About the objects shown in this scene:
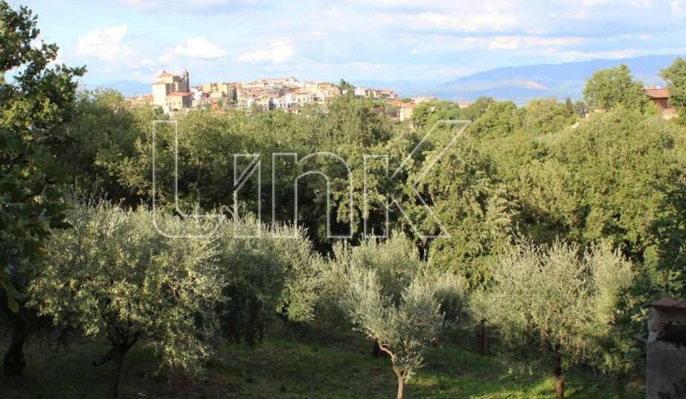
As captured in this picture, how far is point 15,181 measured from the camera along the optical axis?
430cm

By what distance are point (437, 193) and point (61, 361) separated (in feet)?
61.7

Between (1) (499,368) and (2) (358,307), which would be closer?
(2) (358,307)

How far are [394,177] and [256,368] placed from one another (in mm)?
13798

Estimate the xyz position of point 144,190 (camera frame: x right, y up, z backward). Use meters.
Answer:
(-9.44, 0.44, -31.88)

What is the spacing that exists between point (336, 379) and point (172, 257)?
30.8 ft

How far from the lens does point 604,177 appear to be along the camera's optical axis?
33660 millimetres

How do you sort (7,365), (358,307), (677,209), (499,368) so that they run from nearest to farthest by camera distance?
(677,209)
(7,365)
(358,307)
(499,368)

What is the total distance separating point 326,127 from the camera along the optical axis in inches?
1735

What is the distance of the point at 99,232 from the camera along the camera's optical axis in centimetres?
1514

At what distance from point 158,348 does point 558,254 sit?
500 inches

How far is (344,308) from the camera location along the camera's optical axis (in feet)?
73.1

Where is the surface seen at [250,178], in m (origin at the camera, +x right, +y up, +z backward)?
(-4.70, 1.07, -34.18)

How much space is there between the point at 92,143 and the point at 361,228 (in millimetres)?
13926

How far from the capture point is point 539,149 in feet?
135

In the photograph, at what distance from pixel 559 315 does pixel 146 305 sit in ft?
39.6

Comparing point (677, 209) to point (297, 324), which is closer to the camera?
point (677, 209)

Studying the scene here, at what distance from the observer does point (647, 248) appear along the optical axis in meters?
31.6

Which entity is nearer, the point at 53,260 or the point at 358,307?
the point at 53,260

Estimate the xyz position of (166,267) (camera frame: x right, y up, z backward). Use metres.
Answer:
(-4.09, -1.58, -15.58)

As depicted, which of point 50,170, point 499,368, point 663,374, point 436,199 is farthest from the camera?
point 436,199

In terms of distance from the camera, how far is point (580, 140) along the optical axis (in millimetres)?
35930

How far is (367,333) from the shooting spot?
21.3 metres
